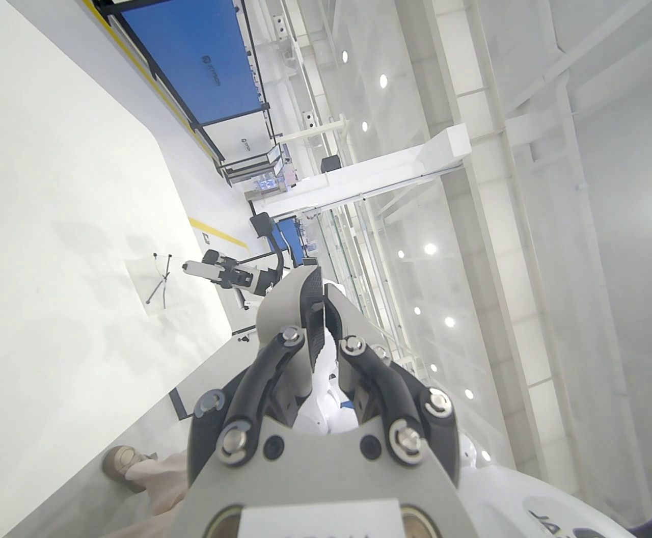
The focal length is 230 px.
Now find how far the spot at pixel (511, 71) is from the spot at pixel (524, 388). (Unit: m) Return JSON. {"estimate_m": 3.97}
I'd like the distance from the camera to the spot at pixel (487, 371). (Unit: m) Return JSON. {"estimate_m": 3.54}
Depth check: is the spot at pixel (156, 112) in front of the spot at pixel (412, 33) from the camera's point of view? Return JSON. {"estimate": true}
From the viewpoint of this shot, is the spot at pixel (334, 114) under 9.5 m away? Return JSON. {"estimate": true}
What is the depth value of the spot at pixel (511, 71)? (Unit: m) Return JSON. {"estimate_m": 2.69}
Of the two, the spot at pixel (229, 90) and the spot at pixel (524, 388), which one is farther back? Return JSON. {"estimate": "spot at pixel (524, 388)"}
